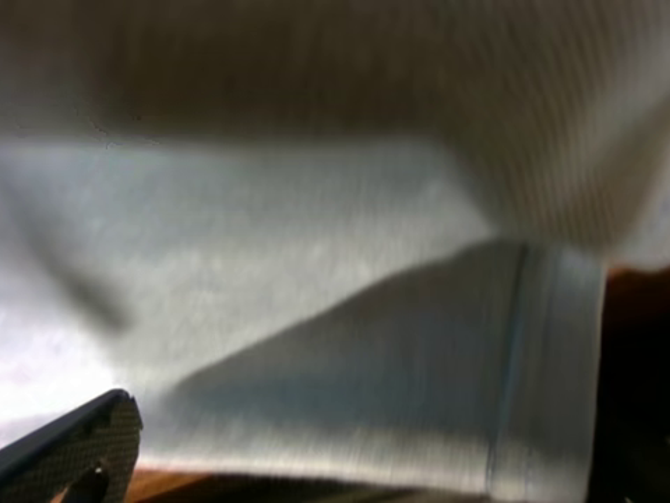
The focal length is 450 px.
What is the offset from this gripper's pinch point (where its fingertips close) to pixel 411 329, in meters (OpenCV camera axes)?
(0.016, -0.017, 0.006)

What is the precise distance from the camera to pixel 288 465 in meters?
0.12

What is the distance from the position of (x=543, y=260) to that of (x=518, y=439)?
0.145 feet

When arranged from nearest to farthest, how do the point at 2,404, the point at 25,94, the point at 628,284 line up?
the point at 25,94 → the point at 628,284 → the point at 2,404

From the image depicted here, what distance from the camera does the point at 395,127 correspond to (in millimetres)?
70

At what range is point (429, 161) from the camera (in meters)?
0.08

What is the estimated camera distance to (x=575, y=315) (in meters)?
0.09

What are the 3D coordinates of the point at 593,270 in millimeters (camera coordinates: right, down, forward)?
(49, 4, 85)

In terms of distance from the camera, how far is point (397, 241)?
8.9cm

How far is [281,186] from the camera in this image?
0.08 m

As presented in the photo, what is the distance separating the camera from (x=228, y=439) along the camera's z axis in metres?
0.12

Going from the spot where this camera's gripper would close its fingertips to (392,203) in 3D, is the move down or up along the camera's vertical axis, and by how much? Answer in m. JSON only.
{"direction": "up", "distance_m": 0.043}

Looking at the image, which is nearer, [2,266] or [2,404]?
[2,266]

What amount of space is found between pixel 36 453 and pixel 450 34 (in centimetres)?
8.3

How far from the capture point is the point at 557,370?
86mm

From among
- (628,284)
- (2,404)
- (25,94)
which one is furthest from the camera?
(2,404)

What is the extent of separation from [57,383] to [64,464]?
61 millimetres

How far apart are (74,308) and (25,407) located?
5.4 cm

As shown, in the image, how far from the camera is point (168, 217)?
0.09 m

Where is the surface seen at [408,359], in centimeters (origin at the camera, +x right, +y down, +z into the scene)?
(1.7, 2.4, 10.2)

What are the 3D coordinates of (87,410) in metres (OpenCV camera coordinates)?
(-0.044, 0.028, 0.081)

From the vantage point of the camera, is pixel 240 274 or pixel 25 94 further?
pixel 240 274

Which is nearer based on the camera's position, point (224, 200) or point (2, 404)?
point (224, 200)

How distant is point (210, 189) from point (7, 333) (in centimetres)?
7.0

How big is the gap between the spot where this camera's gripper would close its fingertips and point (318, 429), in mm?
20

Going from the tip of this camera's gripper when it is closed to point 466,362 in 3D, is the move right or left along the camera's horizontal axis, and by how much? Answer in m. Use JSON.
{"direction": "right", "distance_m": 0.026}

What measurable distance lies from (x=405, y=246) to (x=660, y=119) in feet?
0.15
